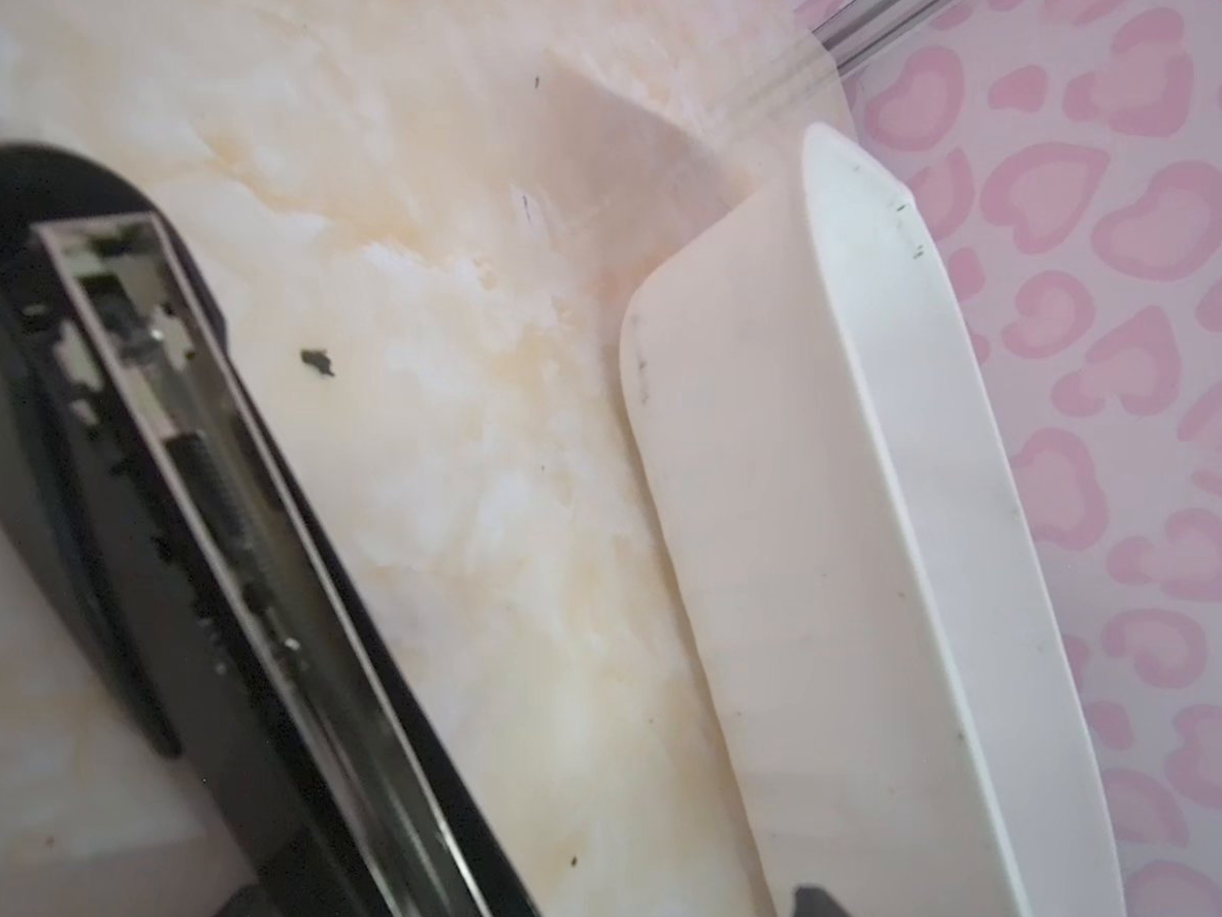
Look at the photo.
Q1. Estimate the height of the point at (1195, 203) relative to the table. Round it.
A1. about 7 in

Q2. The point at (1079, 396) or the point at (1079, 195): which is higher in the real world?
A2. the point at (1079, 195)

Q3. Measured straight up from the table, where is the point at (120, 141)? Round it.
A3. about 0 in

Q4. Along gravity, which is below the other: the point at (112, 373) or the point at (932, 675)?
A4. the point at (112, 373)

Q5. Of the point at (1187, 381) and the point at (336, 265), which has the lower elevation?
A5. the point at (336, 265)

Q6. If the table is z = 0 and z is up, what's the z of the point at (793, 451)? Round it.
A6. about 2 in

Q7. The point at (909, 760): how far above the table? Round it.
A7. about 2 in

